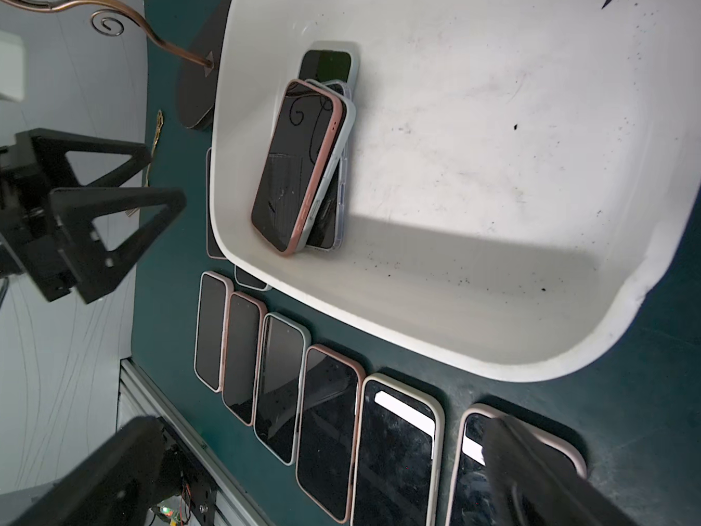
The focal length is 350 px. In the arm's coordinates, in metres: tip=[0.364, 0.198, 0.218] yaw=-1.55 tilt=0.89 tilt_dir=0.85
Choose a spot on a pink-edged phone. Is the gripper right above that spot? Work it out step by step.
Pink-edged phone: pixel (309, 120)
Where the gripper would land: (475, 361)
Offset right in the picture ≈ -0.151 m
Offset up in the picture ≈ 0.177 m
Picture right, in the arm's axes = (cos(yaw), sin(yaw)) = (cos(-1.55), sin(-1.55)) = (0.021, -1.000)
Picture up, in the arm's axes = (-sin(yaw), cos(yaw)) = (1.000, 0.021)
Move = offset right × picture right + offset up × picture up = -0.151 × (0.021, -1.000) + 0.177 × (1.000, 0.021) = (0.174, 0.155) m
New position = tip + move = (0.364, 0.198) + (0.174, 0.155) = (0.538, 0.353) m
Length of the move = √(0.174² + 0.155²) = 0.233 m
Lined up (within 0.02 m)? 0.233 ≥ 0.02, so no
